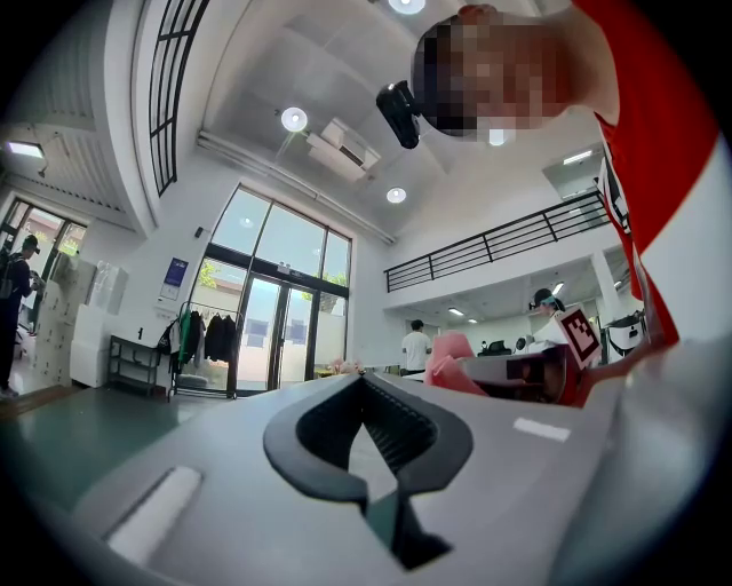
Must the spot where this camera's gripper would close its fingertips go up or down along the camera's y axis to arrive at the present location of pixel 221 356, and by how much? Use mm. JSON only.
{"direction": "down", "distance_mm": 1006}

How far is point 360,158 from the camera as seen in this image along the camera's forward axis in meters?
3.131

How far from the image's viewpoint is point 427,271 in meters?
4.644

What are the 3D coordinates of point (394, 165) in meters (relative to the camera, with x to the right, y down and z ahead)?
(0.965, -3.551, 4.314)

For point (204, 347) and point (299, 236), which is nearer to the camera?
point (204, 347)

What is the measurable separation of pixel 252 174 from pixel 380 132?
3306 millimetres

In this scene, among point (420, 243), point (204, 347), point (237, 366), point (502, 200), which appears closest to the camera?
point (204, 347)

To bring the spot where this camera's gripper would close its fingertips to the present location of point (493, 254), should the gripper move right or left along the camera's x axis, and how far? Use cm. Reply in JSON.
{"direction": "right", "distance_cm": 311.9}

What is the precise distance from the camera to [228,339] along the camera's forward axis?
7.568ft

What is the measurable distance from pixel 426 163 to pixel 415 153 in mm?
437

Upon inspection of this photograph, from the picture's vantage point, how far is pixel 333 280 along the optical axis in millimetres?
4598

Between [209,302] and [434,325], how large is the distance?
24.701 ft

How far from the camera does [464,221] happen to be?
4089mm

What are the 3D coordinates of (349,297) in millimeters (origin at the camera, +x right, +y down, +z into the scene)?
(-305, 223, 4756)

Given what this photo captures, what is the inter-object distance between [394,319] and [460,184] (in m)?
4.692

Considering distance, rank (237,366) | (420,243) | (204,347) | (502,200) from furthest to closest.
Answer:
(420,243), (502,200), (237,366), (204,347)

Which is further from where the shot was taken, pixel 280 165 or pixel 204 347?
pixel 280 165

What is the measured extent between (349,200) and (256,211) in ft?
8.969

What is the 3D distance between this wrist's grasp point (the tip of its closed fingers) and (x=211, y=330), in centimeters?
320.7

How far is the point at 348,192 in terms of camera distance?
16.741ft

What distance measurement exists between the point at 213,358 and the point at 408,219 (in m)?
6.253

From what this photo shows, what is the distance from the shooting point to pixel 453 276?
159.94 inches

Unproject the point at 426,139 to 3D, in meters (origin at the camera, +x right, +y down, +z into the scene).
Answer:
(1.754, -4.012, 3.610)

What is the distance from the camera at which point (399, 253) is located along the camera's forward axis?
216.93 inches

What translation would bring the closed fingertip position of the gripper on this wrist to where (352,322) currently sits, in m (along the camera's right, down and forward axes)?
(-0.202, 0.796, 4.253)

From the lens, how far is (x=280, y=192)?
3660 millimetres
